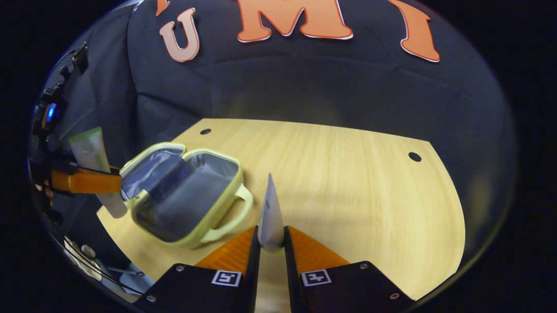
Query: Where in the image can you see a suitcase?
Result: <195, 197>
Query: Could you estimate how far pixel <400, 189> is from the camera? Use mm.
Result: Around 352mm.
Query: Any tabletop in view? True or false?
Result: true
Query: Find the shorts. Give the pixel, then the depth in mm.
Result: The camera can't see the shorts from here.
